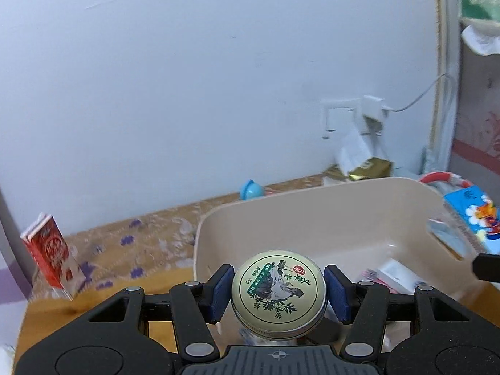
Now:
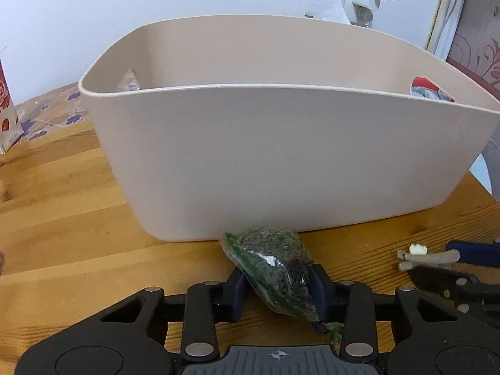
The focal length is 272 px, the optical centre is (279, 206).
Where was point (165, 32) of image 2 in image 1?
[222, 218]
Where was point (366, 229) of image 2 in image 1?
hidden
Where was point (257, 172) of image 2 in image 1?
hidden
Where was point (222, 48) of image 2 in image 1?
[271, 225]
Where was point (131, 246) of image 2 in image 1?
out of view
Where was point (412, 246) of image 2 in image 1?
hidden
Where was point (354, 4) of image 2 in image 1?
[364, 116]
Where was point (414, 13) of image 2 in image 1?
[417, 105]
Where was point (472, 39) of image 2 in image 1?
[472, 117]
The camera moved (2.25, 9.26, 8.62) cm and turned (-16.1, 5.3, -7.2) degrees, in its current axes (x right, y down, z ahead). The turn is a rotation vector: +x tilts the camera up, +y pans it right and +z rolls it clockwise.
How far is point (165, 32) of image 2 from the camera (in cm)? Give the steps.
Same point in image 1: (222, 218)
Lens distortion: too large to triangulate
Depth ≈ 21.5 cm
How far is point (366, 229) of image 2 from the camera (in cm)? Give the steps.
Same point in image 1: hidden, so can't triangulate
Depth ≈ 21.2 cm
